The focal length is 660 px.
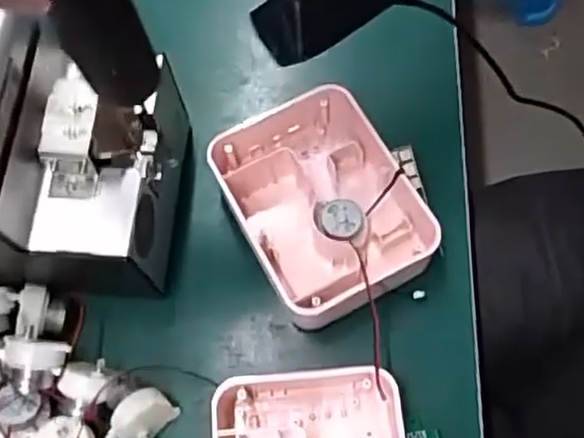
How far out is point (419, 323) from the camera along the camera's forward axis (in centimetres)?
39.7

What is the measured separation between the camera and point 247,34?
48.1 cm

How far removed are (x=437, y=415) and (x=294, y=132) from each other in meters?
0.199

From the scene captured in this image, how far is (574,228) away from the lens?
468mm

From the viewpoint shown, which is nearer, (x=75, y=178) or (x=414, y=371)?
(x=75, y=178)

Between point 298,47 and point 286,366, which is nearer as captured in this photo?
point 298,47

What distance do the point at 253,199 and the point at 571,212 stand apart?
234 millimetres

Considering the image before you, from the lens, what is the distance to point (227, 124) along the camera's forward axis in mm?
458

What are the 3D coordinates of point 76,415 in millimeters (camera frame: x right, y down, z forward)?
(-117, 107, 361)

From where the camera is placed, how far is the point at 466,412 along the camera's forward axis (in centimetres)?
38.5

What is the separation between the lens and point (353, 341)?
1.300ft

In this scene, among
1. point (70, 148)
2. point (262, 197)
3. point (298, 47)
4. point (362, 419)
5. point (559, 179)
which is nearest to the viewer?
point (298, 47)

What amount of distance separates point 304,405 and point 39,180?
0.192 meters

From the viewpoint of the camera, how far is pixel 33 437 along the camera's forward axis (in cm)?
36.1

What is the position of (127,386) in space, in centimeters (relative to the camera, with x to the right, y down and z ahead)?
(-9.2, 9.4, 37.2)

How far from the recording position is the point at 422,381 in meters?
0.387

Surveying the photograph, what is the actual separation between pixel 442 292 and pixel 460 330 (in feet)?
0.084

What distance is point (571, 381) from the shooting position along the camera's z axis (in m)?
0.427

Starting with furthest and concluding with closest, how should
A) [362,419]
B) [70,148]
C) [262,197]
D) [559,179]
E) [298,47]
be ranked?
[559,179] > [262,197] > [362,419] > [70,148] > [298,47]

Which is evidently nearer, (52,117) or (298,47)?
(298,47)

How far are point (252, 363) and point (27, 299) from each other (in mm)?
136

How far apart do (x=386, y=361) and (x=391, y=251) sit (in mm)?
66

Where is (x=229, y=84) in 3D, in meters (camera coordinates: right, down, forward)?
(-0.044, -0.095, 0.469)
